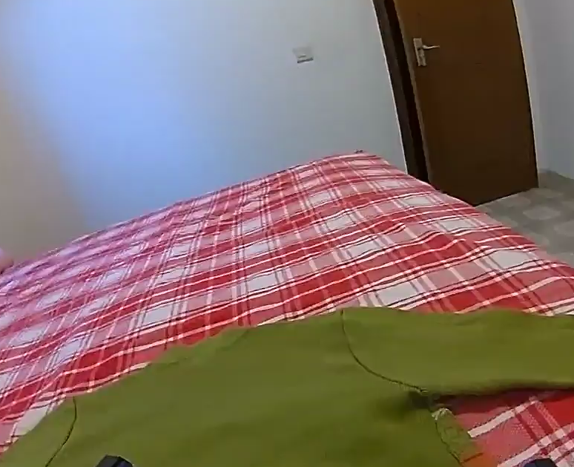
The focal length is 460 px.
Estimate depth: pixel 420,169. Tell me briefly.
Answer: The camera depth at pixel 420,169 is 7.7 feet.
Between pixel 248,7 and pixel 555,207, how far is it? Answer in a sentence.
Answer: The vector from pixel 555,207 to pixel 248,7 has a length of 6.1 feet.
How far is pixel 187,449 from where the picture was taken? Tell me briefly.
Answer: Pixel 187,449 has a depth from the camera of 1.1 feet.
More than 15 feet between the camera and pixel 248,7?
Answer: no
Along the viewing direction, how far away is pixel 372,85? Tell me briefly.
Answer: Pixel 372,85 appears at a camera distance of 7.5 feet.
